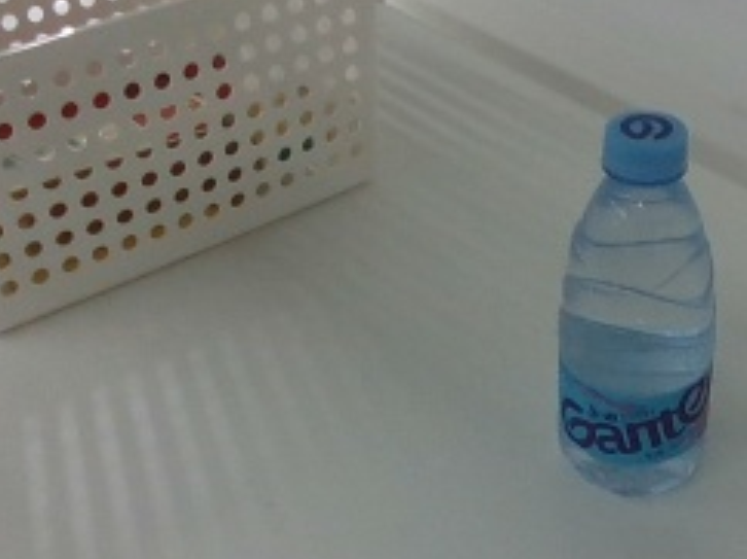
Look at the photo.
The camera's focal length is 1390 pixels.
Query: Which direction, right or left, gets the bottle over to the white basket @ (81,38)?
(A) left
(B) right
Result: A
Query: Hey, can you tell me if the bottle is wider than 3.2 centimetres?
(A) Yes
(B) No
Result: A
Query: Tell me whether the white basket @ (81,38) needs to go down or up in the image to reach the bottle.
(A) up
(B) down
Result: B
